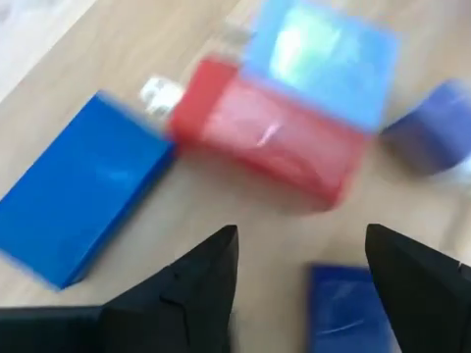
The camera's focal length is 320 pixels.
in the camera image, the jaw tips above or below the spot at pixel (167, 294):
above
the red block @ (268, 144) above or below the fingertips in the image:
above
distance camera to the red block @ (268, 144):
11cm
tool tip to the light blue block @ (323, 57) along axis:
3cm
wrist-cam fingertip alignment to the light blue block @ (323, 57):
1cm right / 6cm up
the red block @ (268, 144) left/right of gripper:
left
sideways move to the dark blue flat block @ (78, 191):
7cm left
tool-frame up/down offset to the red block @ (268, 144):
3cm up
